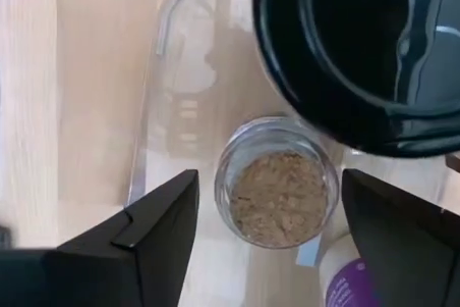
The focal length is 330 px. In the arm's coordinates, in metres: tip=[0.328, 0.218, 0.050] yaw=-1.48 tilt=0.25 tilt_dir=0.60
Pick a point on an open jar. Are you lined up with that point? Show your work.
Open jar: pixel (279, 194)
Spot straight below the gripper: (269, 181)
Gap right in the image ≈ 0.003 m
Gap up in the image ≈ 0.000 m
Image right, in the arm's axes = (cos(yaw), sin(yaw)) = (cos(-1.48), sin(-1.48)) = (0.091, -0.996)
Image up, in the arm's axes = (-sin(yaw), cos(yaw)) = (0.996, 0.091)
Move = gap right * image right + gap up * image up = 0.003 * (0.091, -0.996) + 0.000 * (0.996, 0.091) = (0.000, -0.003) m
Goal = tip + move = (0.328, 0.218) + (0.000, -0.003) = (0.328, 0.215) m
Distance to move = sqrt(0.000^2 + (-0.003)^2) = 0.003 m
Lined up (within 0.02 m)? 0.003 < 0.02, so yes
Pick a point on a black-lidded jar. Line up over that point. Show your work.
Black-lidded jar: pixel (408, 32)
Spot straight below the gripper: (269, 181)
Gap right in the image ≈ 0.018 m
Gap up in the image ≈ 0.039 m
Image right, in the arm's axes = (cos(yaw), sin(yaw)) = (cos(-1.48), sin(-1.48)) = (0.091, -0.996)
Image up, in the arm's axes = (-sin(yaw), cos(yaw)) = (0.996, 0.091)
Move = gap right * image right + gap up * image up = 0.018 * (0.091, -0.996) + 0.039 * (0.996, 0.091) = (0.040, -0.014) m
Goal = tip + move = (0.328, 0.218) + (0.040, -0.014) = (0.368, 0.204) m
Distance to move = sqrt(0.040^2 + (-0.014)^2) = 0.042 m
Lined up before the move (within 0.02 m)? 0.042 >= 0.02, so no
